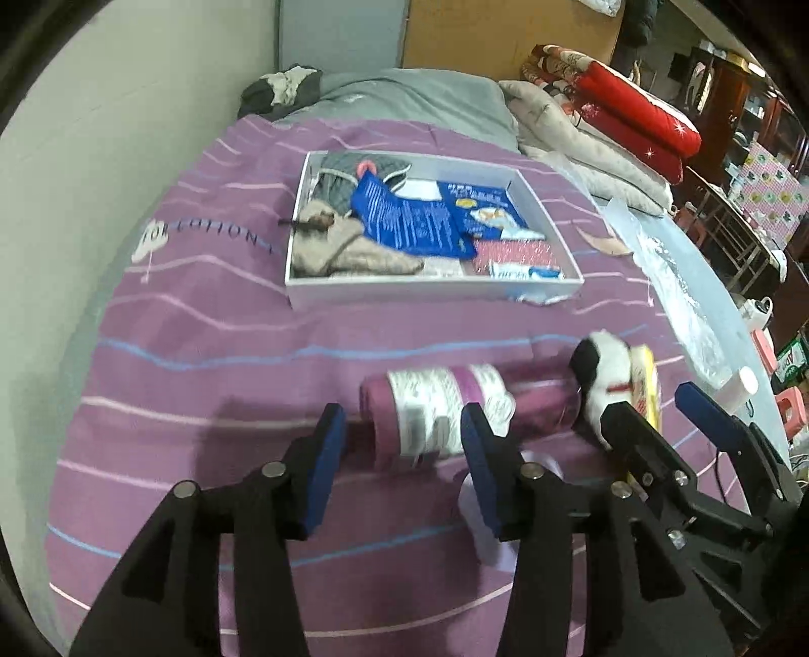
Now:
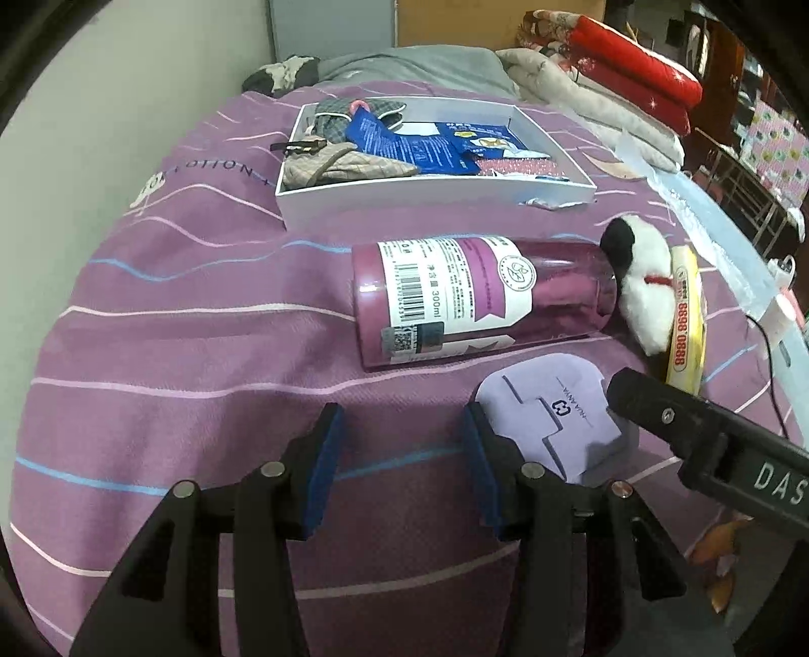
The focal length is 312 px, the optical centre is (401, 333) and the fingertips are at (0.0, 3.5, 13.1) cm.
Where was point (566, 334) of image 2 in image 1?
[540, 434]
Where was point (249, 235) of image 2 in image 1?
[260, 318]
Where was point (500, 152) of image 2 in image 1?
[498, 232]
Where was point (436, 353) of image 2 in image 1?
[432, 463]
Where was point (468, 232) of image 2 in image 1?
[463, 339]
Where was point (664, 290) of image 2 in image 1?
[622, 395]
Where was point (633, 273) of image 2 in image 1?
[596, 387]
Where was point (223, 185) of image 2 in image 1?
[230, 258]
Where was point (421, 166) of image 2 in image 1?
[423, 246]
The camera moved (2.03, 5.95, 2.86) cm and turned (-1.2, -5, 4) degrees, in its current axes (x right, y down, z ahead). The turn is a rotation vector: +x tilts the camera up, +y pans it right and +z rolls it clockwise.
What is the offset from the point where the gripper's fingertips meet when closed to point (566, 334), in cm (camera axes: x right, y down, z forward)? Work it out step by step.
Match in image 1: (540, 434)
Lens distortion: too large to triangulate
Depth by eye: about 14.0 cm
Right of the camera: about 8.2 cm
Down from the camera: about 0.1 cm
Offset = (right, down, depth) - fingertips = (8.2, 0.1, 14.0) - (0.0, 3.5, 13.1) = (8.2, -3.4, 0.9) cm
Is that point where the fingertips would close? no
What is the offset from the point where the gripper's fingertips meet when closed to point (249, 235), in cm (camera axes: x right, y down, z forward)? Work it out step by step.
Match in image 1: (260, 318)
Lens distortion: too large to triangulate
Depth by eye: about 18.7 cm
Right of the camera: about -10.3 cm
Down from the camera: about -6.7 cm
Offset = (right, down, depth) - fingertips = (-10.3, -6.7, 18.7) - (0.0, 3.5, 13.1) = (-10.3, -10.2, 5.6) cm
Is that point where the fingertips would close? no
